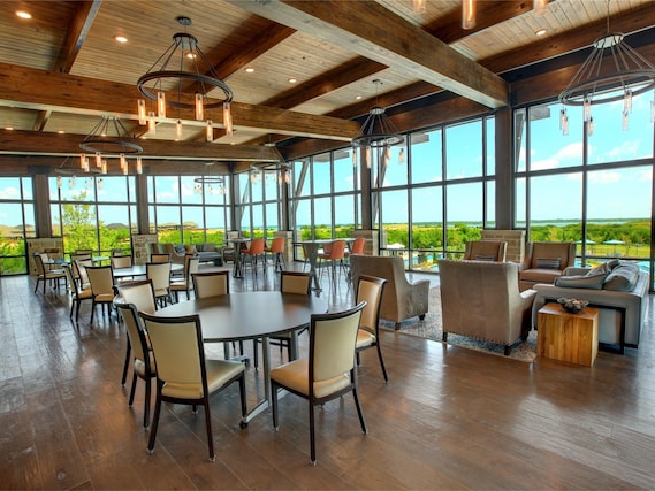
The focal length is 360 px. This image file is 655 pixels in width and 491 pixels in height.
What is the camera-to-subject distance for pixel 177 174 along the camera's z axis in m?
13.4

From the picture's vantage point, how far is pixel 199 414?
2.72m

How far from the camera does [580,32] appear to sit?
16.8 ft

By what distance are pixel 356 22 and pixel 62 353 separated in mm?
4797

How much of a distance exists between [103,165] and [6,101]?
78.1 inches

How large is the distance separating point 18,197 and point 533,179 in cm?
1394

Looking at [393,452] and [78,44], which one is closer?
[393,452]

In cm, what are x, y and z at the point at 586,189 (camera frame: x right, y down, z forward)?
(471, -102, 640)

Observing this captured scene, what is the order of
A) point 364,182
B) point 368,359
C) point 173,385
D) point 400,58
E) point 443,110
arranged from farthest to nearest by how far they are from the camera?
1. point 364,182
2. point 443,110
3. point 400,58
4. point 368,359
5. point 173,385

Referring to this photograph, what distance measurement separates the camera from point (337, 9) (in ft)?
11.7

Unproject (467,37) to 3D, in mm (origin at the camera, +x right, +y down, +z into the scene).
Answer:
(1936, -2863, 4901)

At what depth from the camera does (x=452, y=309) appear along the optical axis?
3886 mm

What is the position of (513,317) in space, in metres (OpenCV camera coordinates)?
(1.86, 0.72, 3.54)

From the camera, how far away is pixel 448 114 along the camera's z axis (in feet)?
25.0

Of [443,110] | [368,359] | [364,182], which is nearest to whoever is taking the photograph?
[368,359]

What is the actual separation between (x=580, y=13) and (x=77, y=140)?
10.2 meters

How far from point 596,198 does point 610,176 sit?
1.37ft

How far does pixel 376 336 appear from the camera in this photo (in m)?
3.06

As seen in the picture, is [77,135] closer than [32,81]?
No

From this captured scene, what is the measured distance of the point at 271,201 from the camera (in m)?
13.5

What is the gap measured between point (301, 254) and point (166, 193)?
5.59 meters

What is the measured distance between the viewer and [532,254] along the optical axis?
638 cm

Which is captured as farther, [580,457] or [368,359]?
[368,359]
